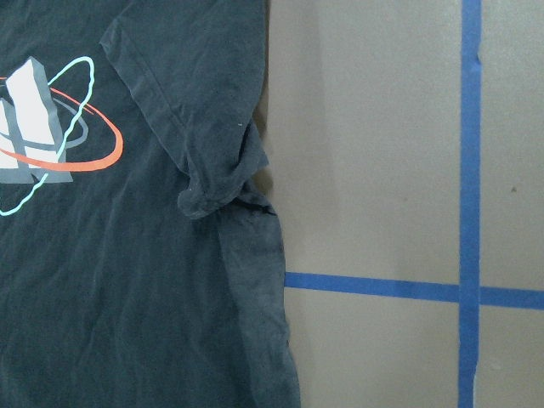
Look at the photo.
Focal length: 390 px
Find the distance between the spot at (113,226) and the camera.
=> 30.4 centimetres.
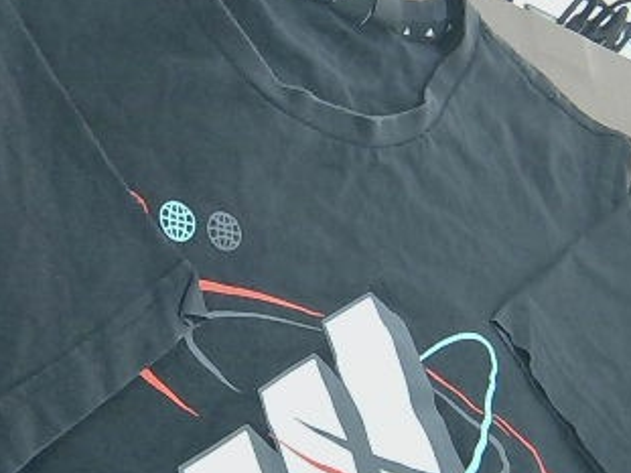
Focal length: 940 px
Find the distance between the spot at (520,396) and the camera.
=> 49.1 centimetres.
